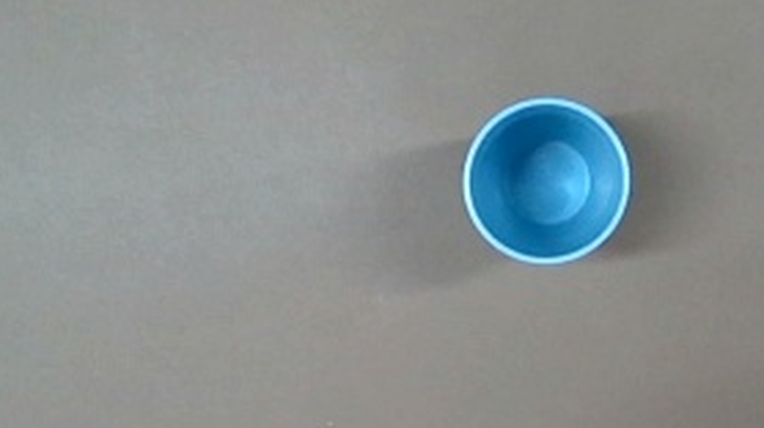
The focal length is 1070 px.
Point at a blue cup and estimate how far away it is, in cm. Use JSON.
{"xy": [545, 168], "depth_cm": 59.1}
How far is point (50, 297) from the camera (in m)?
0.610
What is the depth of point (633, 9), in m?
0.593
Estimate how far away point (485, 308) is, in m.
0.612
